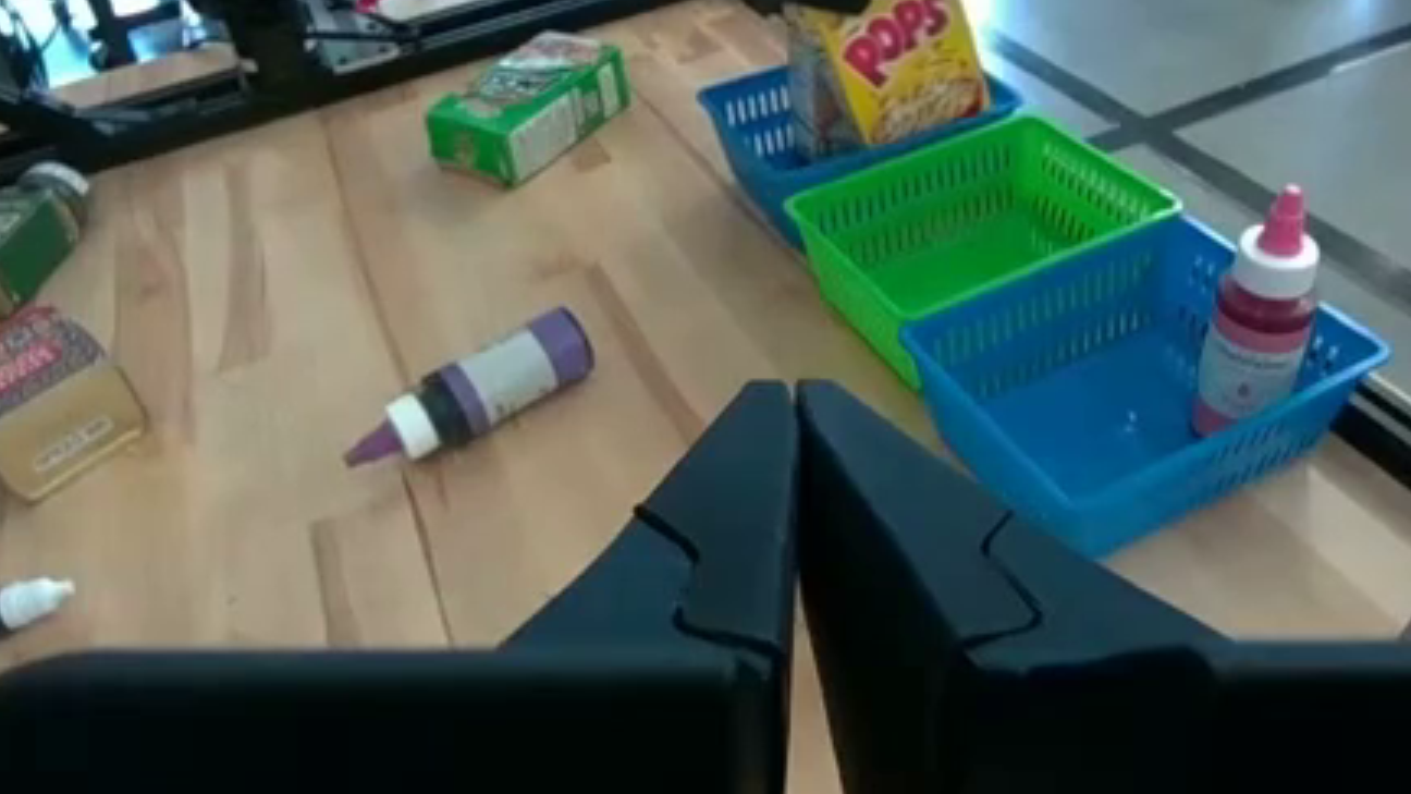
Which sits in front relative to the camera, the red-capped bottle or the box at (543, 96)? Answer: red-capped bottle
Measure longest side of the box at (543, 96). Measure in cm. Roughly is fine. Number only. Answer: 14
